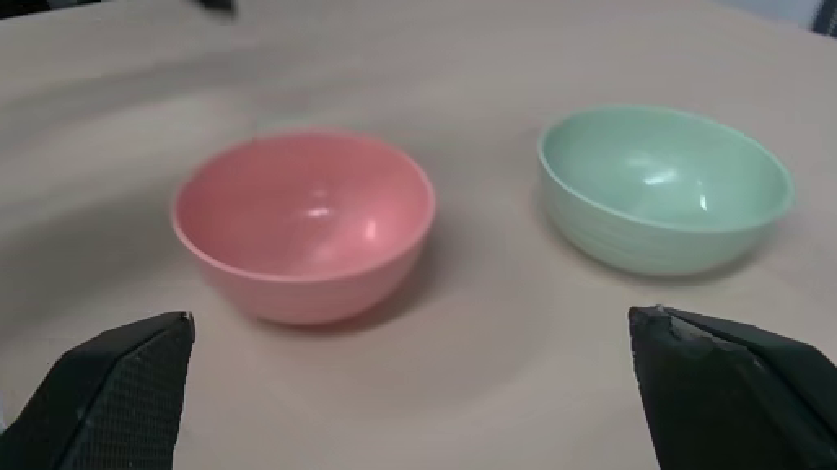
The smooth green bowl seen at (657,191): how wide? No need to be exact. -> 13 cm.
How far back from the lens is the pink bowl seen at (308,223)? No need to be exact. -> 37 cm.
